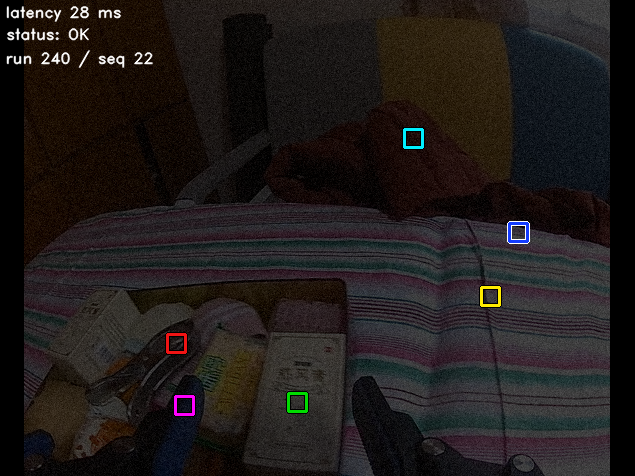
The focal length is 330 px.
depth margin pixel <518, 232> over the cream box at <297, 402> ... 22.9 cm
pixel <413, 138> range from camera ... 46.0 cm
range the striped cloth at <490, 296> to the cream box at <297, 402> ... 23.4 cm
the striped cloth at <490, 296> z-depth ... 29.8 cm
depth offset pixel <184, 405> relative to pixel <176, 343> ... -14.4 cm
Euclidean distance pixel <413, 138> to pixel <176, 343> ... 41.7 cm
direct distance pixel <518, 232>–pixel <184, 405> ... 45.5 cm
